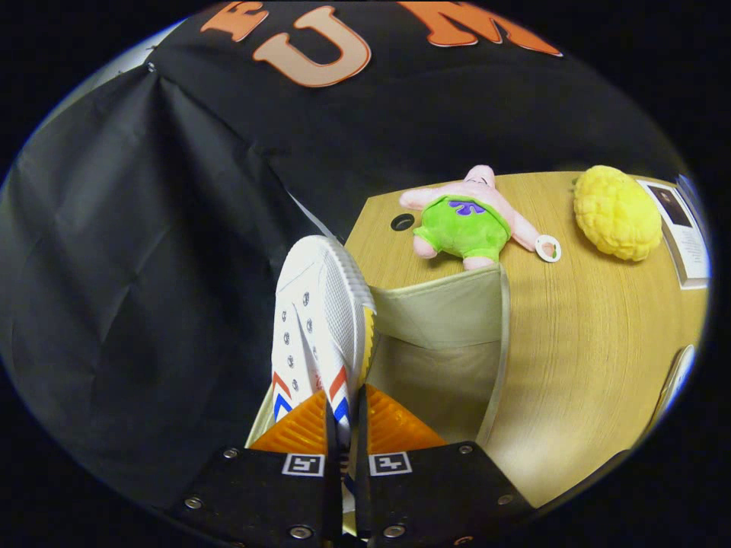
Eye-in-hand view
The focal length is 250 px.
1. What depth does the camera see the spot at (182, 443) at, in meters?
Roughly 0.457 meters.
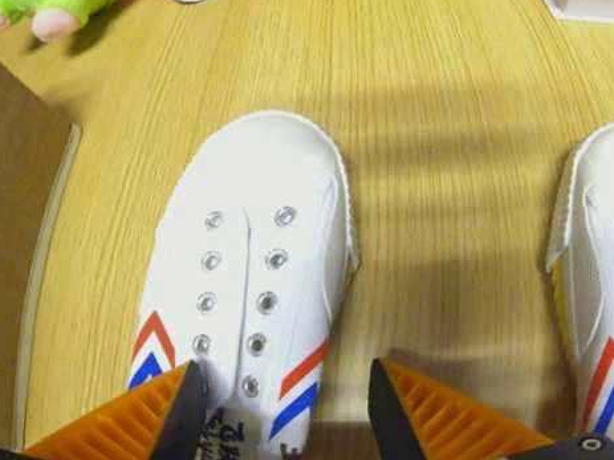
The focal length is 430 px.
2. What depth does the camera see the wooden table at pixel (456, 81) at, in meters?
Roughly 0.225 meters.
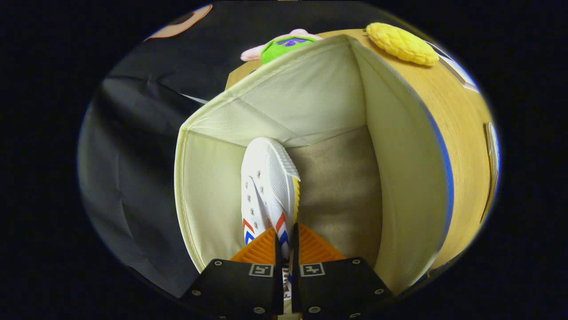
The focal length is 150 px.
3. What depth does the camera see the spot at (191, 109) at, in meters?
Roughly 0.681 meters.
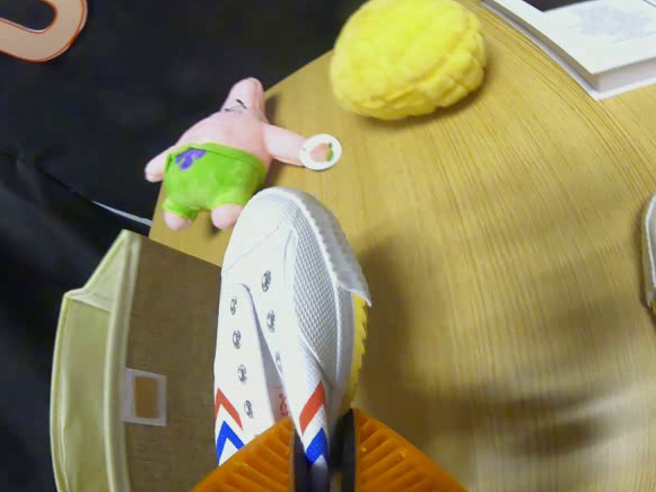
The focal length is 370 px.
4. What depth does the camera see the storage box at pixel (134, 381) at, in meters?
Roughly 0.193 meters.
